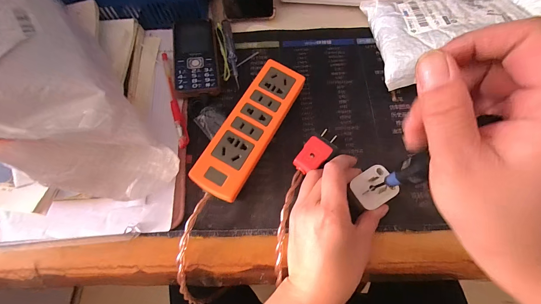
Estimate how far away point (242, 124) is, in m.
0.278
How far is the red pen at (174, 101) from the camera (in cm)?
32.7
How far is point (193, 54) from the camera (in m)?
0.335
